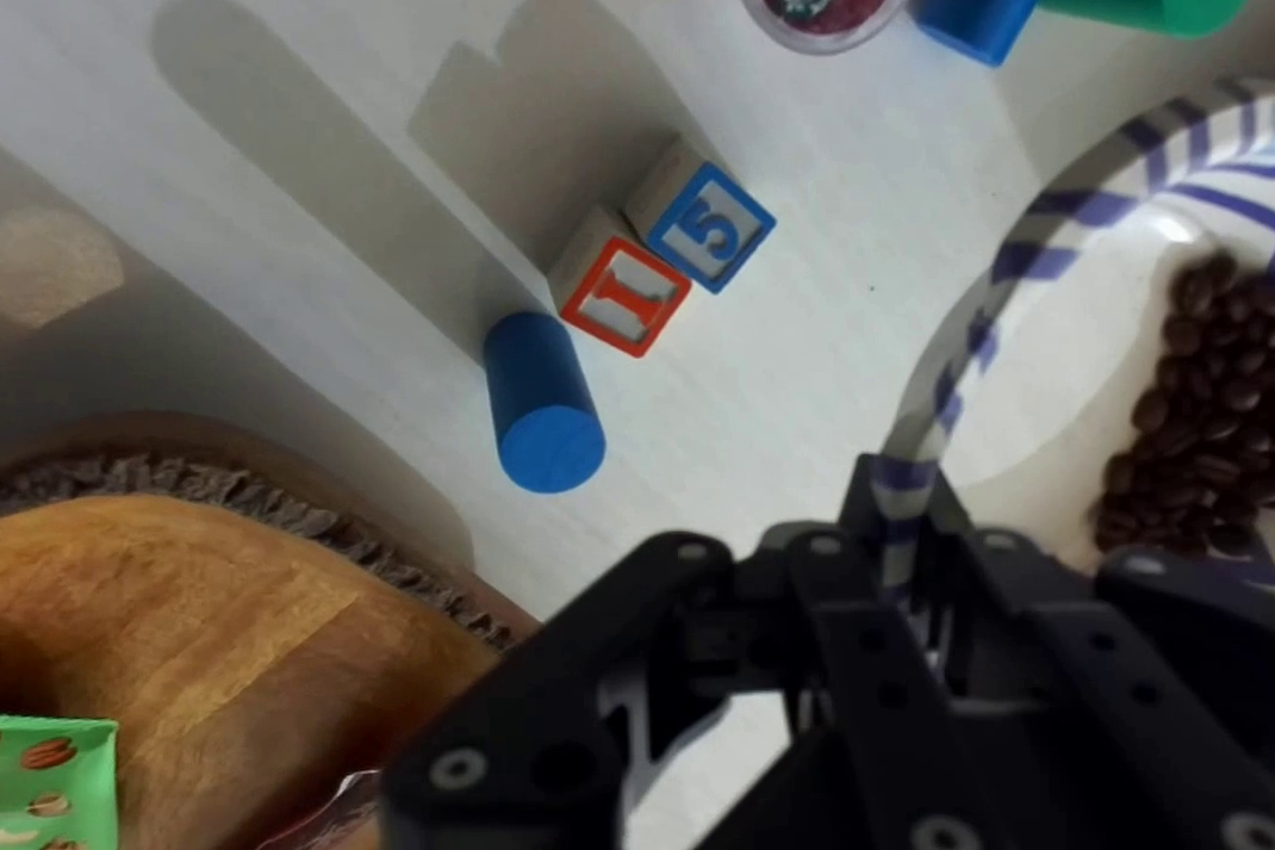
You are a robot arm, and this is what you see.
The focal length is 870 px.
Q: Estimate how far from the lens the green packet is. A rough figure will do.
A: 27 centimeters
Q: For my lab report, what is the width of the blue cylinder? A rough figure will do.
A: 3 centimeters
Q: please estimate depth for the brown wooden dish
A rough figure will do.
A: 27 centimeters
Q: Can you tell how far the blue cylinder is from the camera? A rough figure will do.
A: 23 centimeters
